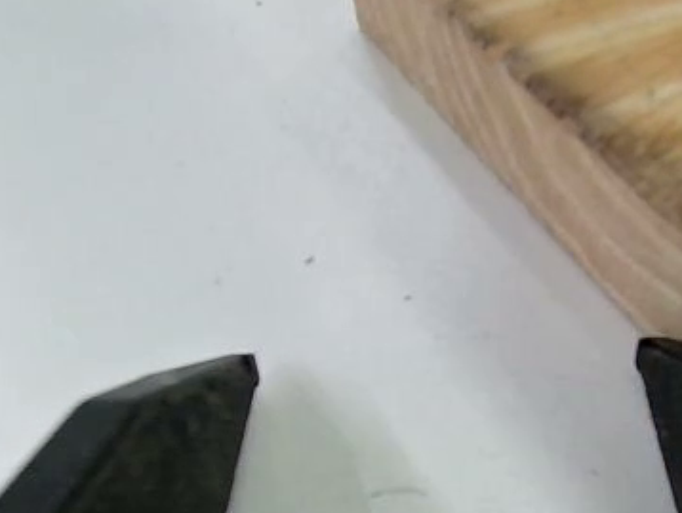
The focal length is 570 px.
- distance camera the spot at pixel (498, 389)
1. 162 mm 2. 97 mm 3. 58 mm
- 2
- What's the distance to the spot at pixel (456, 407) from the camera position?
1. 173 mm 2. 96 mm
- 2
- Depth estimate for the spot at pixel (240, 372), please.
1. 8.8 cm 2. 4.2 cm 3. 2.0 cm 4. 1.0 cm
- 1
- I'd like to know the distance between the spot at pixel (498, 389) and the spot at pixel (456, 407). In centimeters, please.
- 0.8 cm
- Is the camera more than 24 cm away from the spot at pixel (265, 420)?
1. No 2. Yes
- 1
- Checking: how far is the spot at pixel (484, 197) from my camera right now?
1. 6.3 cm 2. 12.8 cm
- 2
